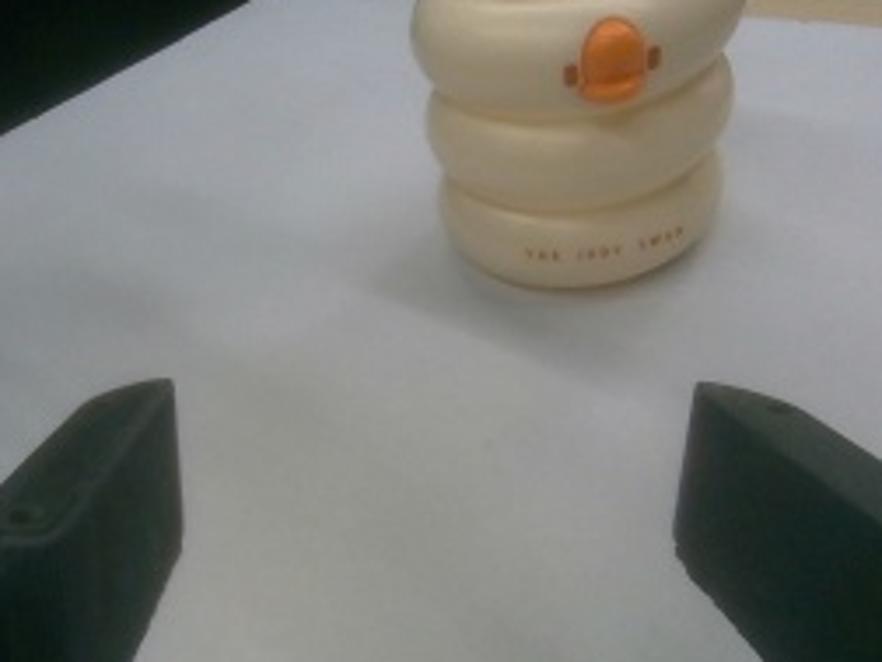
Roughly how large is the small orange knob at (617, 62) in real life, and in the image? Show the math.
Real size ≈ 2.2 cm
Endpoints: (617, 19), (617, 103)
Apparent size = 103 - 19 = 84 px
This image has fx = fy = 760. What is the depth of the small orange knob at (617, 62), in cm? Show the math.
Distance from the camera = focal length · real size / apparent size = 760 · 2.2 / 84 = 19.9 cm
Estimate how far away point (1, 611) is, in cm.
6.7
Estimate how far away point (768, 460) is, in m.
0.081
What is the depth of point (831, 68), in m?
0.352
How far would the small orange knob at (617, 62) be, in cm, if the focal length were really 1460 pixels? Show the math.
Distance from the camera = focal length · real size / apparent size = 1460 · 2.2 / 84 = 38.2 cm
